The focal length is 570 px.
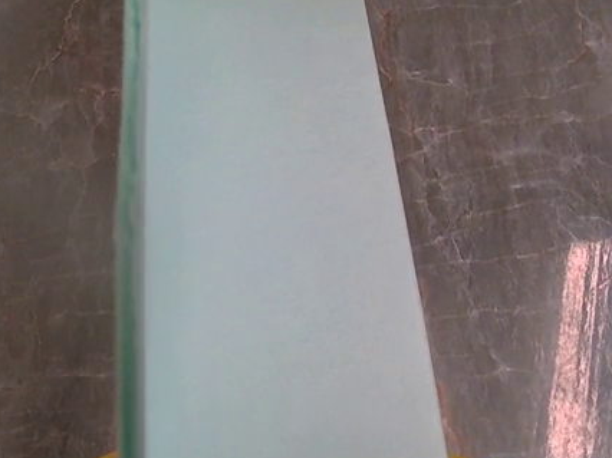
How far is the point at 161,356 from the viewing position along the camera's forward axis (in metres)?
0.064

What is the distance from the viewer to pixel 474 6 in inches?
9.31

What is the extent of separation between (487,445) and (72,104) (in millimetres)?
194

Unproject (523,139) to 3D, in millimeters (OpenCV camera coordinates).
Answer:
(81, -33, 218)

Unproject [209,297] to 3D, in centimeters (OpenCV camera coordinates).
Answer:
(-1.2, 0.9, 7.0)

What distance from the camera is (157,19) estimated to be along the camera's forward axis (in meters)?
0.091

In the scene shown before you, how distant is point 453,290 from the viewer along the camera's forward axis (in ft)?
0.650

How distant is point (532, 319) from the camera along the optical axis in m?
0.195

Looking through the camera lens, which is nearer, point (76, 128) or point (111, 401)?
point (111, 401)

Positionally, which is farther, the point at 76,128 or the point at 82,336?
the point at 76,128

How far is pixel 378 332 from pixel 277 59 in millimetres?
49

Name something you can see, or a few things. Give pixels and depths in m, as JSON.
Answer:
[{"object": "box", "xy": [265, 287], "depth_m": 0.072}]

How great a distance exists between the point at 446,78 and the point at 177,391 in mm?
192

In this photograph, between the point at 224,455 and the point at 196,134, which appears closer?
the point at 224,455

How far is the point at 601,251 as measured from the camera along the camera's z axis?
20.4 centimetres

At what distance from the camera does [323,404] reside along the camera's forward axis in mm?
66

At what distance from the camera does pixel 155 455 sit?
59 millimetres

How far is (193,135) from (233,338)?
3.2cm
